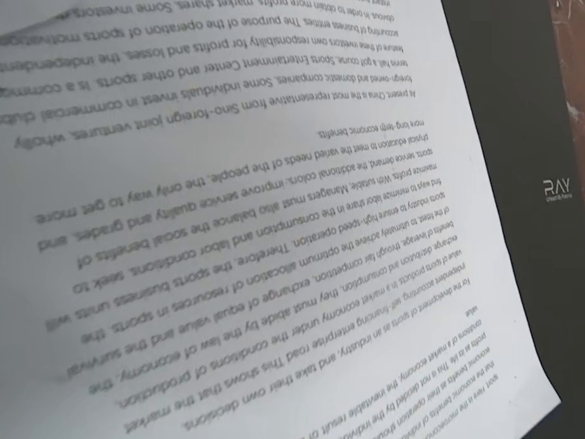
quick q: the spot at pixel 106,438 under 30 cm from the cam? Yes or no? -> Yes
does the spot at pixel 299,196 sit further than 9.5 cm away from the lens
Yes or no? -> Yes
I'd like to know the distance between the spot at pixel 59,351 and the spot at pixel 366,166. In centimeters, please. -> 12.1 cm
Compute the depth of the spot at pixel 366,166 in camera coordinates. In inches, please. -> 7.4 in
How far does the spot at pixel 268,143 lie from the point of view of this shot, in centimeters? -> 17.0 cm
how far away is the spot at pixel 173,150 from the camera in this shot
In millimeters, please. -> 155 mm
